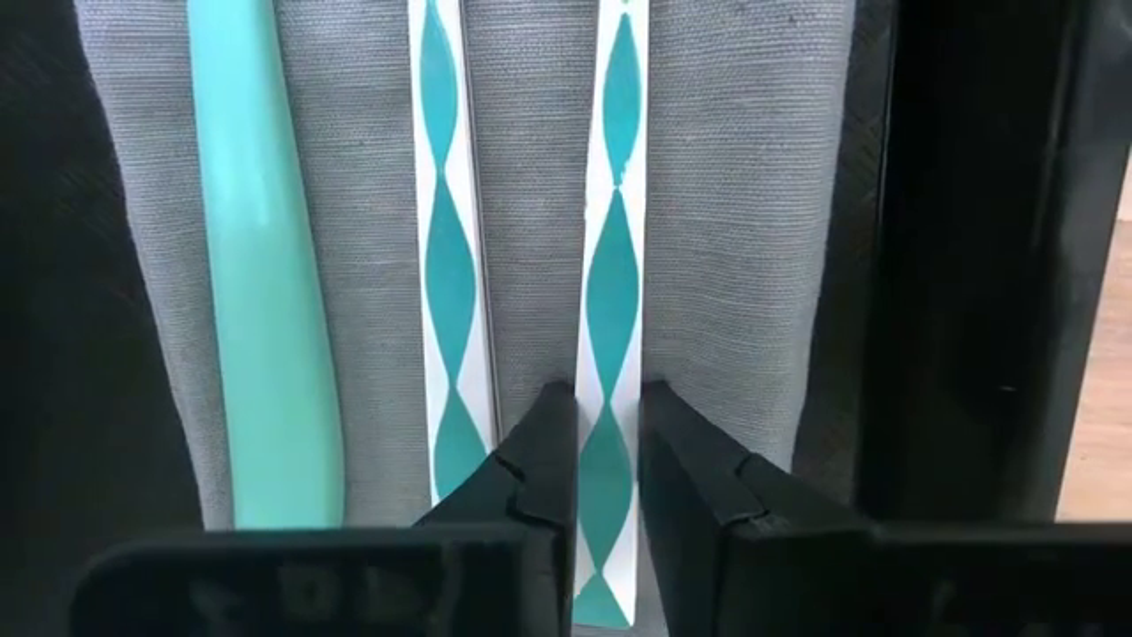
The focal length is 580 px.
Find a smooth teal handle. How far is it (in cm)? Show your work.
Position in the image: (257, 266)
Edges: (209, 268), (316, 258)
Span in the image = √((316 - 209)² + (268 - 258)²) = 107 px
True span ≈ 1.6 cm
Distance = focal length × true span / span in the image = 580 × 1.6 / 107 = 8.7 cm
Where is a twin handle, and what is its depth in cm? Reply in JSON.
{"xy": [443, 230], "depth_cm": 8.6}
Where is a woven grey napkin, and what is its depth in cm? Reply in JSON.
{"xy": [726, 211], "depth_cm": 8.3}
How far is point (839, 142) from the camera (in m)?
0.08
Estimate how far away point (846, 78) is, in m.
0.08
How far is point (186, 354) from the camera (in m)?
0.10
